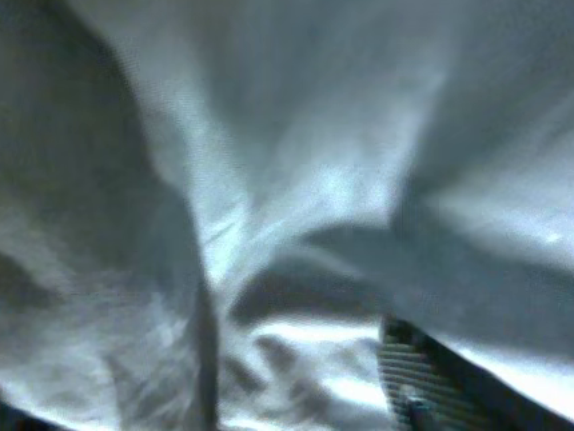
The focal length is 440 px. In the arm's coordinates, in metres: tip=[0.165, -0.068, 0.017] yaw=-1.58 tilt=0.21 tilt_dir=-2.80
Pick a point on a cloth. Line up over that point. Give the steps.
Cloth: pixel (307, 143)
Where the gripper would land: (216, 223)
Error right in the picture ≈ 0.024 m
Error up in the picture ≈ 0.027 m
Picture right, in the arm's axes = (cos(yaw), sin(yaw)) = (cos(-1.58), sin(-1.58)) = (-0.009, -1.000)
Picture up, in the arm's axes = (-sin(yaw), cos(yaw)) = (1.000, -0.009)
Move = error right * picture right + error up * picture up = 0.024 * (-0.009, -1.000) + 0.027 * (1.000, -0.009) = (0.027, -0.024) m
Target = tip + move = (0.165, -0.068) + (0.027, -0.024) = (0.192, -0.092) m
Length of the move = sqrt(0.027^2 + (-0.024)^2) = 0.036 m
Already lined up (within 0.02 m)? 0.036 >= 0.02, so no
